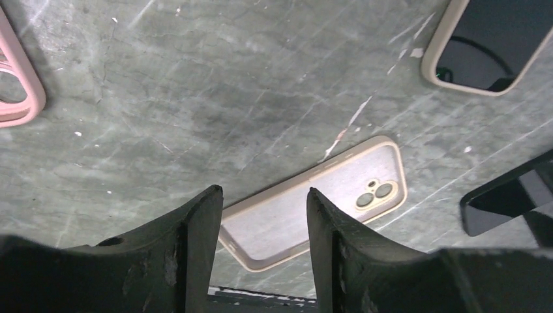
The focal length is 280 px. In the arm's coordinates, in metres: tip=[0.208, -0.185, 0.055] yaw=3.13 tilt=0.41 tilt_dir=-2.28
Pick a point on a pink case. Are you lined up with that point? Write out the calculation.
Pink case: pixel (17, 113)
Spot straight below the gripper: (247, 146)
Offset right in the picture ≈ -0.117 m
Offset up in the picture ≈ 0.036 m
Picture right, in the arm's axes = (cos(yaw), sin(yaw)) = (cos(3.13), sin(3.13)) = (-1.000, 0.012)
Picture up, in the arm's axes = (-sin(yaw), cos(yaw)) = (-0.012, -1.000)
Move = offset right * picture right + offset up * picture up = -0.117 * (-1.000, 0.012) + 0.036 * (-0.012, -1.000) = (0.117, -0.037) m
New position = tip + move = (0.208, -0.185) + (0.117, -0.037) = (0.325, -0.222) m
Length of the move = sqrt(0.117^2 + (-0.037)^2) = 0.123 m
Lined up (within 0.02 m)? 0.123 >= 0.02, so no
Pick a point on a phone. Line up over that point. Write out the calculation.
Phone: pixel (492, 34)
Spot straight below the gripper: (247, 146)
Offset right in the picture ≈ 0.148 m
Offset up in the picture ≈ 0.068 m
Picture right, in the arm's axes = (cos(yaw), sin(yaw)) = (cos(3.13), sin(3.13)) = (-1.000, 0.012)
Picture up, in the arm's axes = (-sin(yaw), cos(yaw)) = (-0.012, -1.000)
Move = offset right * picture right + offset up * picture up = 0.148 * (-1.000, 0.012) + 0.068 * (-0.012, -1.000) = (-0.149, -0.066) m
New position = tip + move = (0.208, -0.185) + (-0.149, -0.066) = (0.059, -0.251) m
Length of the move = sqrt((-0.149)^2 + (-0.066)^2) = 0.163 m
Lined up before the move (within 0.02 m)? 0.163 >= 0.02, so no
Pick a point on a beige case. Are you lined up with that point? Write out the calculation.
Beige case: pixel (263, 237)
Spot straight below the gripper: (247, 146)
Offset right in the picture ≈ 0.010 m
Offset up in the picture ≈ -0.093 m
Picture right, in the arm's axes = (cos(yaw), sin(yaw)) = (cos(3.13), sin(3.13)) = (-1.000, 0.012)
Picture up, in the arm's axes = (-sin(yaw), cos(yaw)) = (-0.012, -1.000)
Move = offset right * picture right + offset up * picture up = 0.010 * (-1.000, 0.012) + (-0.093) * (-0.012, -1.000) = (-0.009, 0.093) m
New position = tip + move = (0.208, -0.185) + (-0.009, 0.093) = (0.199, -0.092) m
Length of the move = sqrt((-0.009)^2 + 0.093^2) = 0.093 m
Lined up (within 0.02 m)? 0.093 >= 0.02, so no
